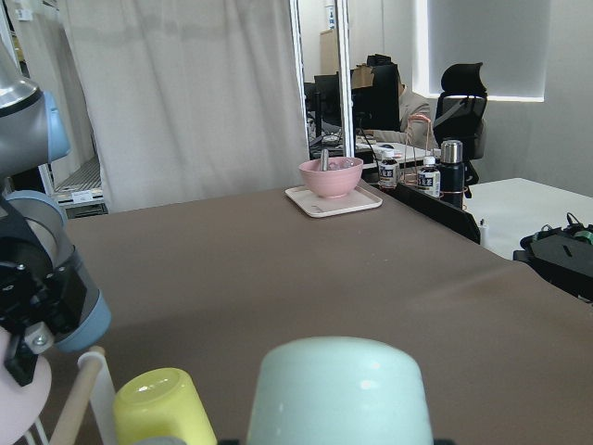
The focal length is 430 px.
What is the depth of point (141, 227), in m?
1.21
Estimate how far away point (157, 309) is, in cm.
75.6
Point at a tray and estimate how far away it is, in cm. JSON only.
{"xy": [359, 199], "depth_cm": 125.5}
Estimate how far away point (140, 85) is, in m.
1.80
